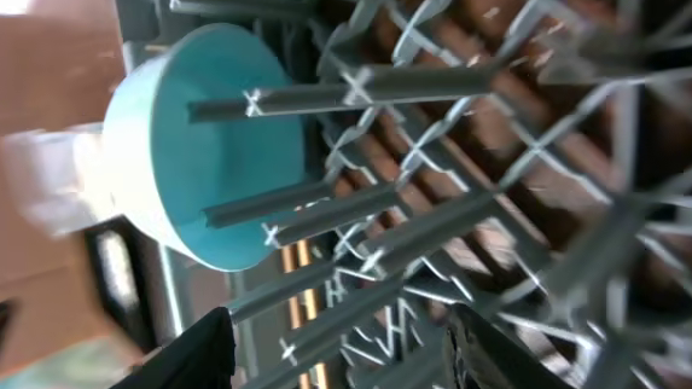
Question: Which object lies further away from the lens, the surface at (71, 35) or the surface at (208, 375)?
Answer: The surface at (71, 35), I'd say.

Question: Which one is more in the foreground, the surface at (400, 44) or the surface at (187, 383)?
Answer: That's the surface at (187, 383).

Question: i need the depth for the surface at (634, 135)
Answer: Its depth is about 0.134 m.

Question: Are the camera and the surface at (170, 180) separated by more than 0.4 m?
Answer: no

Question: Depth to the surface at (34, 370), please.
Answer: 0.967 m from the camera.

